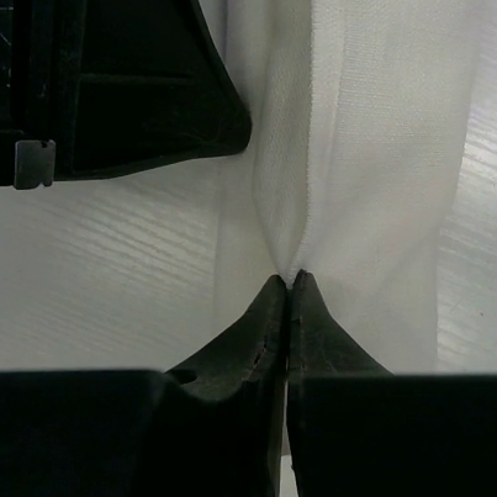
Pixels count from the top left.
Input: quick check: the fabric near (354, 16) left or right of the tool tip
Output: right
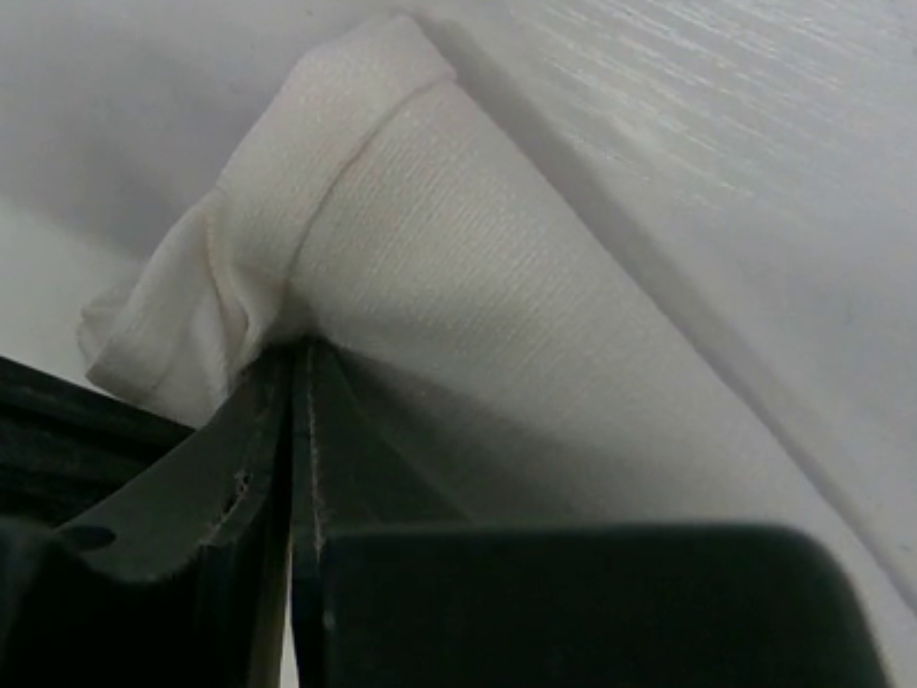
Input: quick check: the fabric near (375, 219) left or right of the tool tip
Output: right
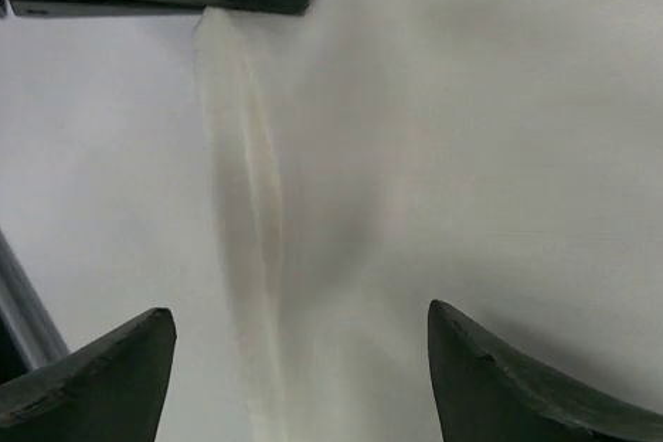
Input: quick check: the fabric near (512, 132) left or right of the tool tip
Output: right
